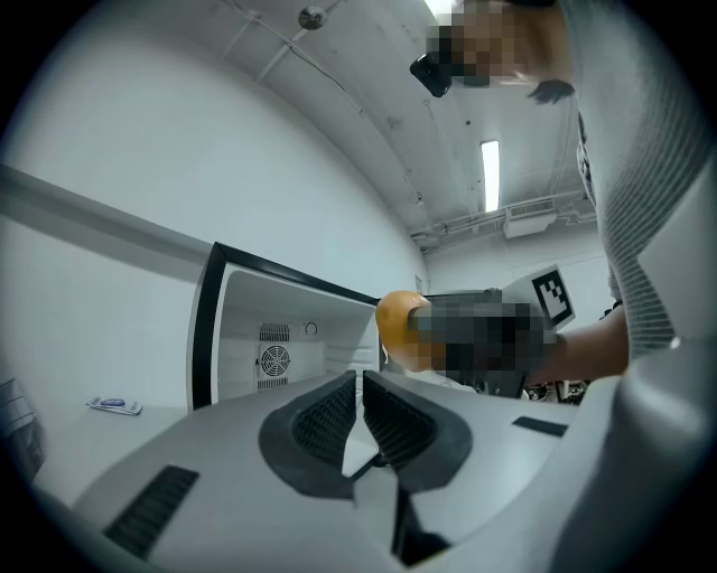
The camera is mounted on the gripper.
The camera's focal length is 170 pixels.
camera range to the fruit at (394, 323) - 0.16 metres
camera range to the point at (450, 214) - 2.76 metres
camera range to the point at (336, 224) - 1.35 metres
